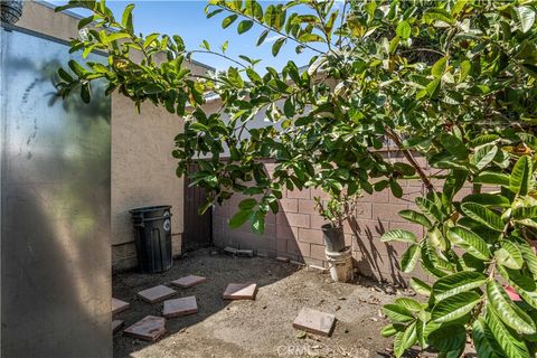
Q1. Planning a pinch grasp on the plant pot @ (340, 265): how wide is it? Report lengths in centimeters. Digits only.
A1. 26

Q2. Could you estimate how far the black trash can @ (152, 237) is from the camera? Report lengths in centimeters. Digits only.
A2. 484

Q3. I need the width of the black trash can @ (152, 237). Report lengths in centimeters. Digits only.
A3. 44

